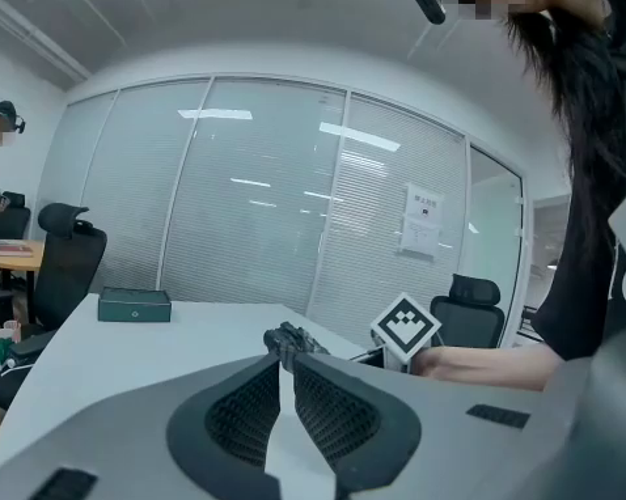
Depth comparison of the surface at (106, 325) and the surface at (347, 317): the farther is the surface at (347, 317).
In the depth comparison of the surface at (346, 313) and the surface at (278, 309), the closer one is the surface at (278, 309).
The camera sees the surface at (159, 204) at a depth of 114 cm.
Going straight from the surface at (346, 313) to the surface at (106, 325) covers 125 cm.
The photo places the surface at (380, 278) at a depth of 132 cm.
From the lens, the surface at (397, 242) is about 133 cm away.
